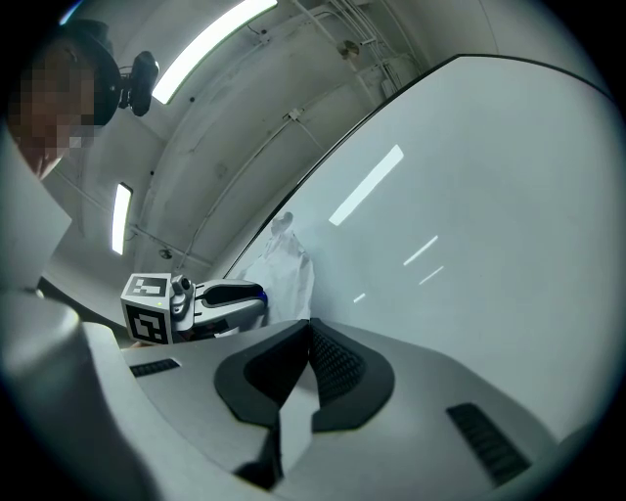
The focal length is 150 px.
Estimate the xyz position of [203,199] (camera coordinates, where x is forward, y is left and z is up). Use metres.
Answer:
(1.621, 1.417, 0.640)

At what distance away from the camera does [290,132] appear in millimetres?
1210

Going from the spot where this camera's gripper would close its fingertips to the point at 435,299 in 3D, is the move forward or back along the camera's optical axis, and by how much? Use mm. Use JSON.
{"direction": "back", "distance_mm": 24}

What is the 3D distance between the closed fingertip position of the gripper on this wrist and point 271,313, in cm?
10.6

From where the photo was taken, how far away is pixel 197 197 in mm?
1574

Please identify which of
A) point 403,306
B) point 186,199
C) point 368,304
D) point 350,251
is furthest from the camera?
point 186,199

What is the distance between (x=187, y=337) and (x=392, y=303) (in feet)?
0.801

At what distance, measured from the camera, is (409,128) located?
0.512ft

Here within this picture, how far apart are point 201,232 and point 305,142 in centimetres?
172.6

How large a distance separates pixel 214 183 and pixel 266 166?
749mm

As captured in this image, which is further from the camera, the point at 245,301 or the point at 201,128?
the point at 201,128

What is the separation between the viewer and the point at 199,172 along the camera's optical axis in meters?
1.415

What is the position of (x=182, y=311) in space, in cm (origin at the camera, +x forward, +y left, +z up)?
(14.6, 17.0, -8.3)

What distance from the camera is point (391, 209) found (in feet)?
0.447

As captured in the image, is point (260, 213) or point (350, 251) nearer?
point (350, 251)

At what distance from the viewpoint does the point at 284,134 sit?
1.212m

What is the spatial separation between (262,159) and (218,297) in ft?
5.074

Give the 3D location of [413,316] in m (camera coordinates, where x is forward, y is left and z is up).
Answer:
(0.088, -0.072, -0.049)

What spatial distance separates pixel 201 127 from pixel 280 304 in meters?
2.052

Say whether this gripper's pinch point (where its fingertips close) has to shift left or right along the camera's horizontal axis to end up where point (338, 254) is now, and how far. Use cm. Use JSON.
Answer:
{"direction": "right", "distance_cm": 3.6}

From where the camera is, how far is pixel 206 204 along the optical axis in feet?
5.483

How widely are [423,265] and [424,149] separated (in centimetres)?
14.2

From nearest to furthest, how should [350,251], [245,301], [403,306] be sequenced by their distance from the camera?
[403,306] < [350,251] < [245,301]

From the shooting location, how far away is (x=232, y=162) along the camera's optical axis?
148.1 centimetres

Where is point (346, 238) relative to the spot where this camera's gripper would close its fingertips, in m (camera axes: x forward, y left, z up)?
(0.057, -0.045, 0.064)

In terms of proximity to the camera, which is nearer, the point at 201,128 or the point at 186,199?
the point at 201,128

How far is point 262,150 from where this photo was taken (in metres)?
1.250
